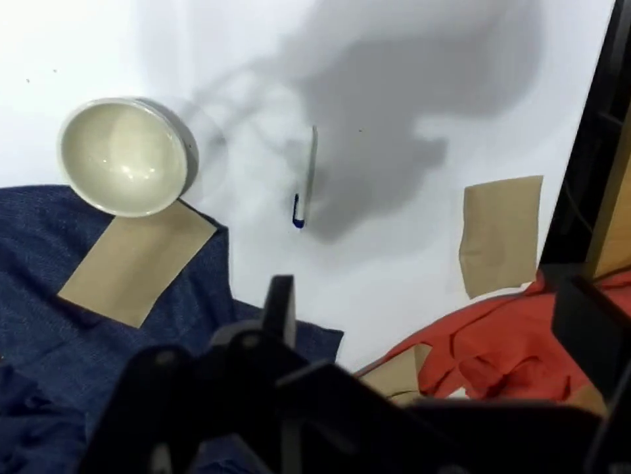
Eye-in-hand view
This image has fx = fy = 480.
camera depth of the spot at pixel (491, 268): 27 in
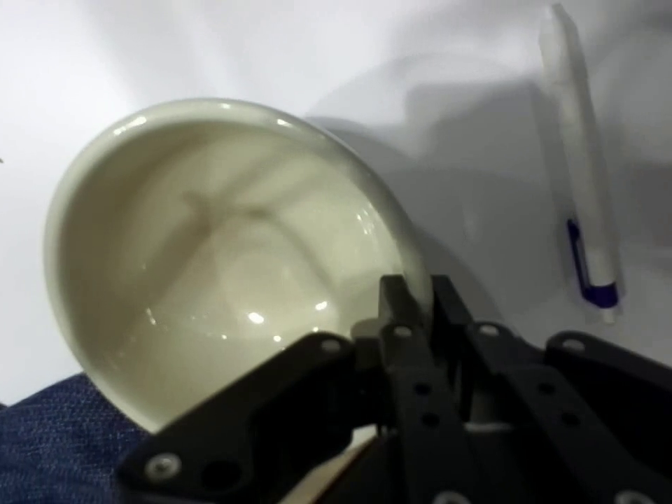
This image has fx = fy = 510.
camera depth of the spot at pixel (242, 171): 7 in
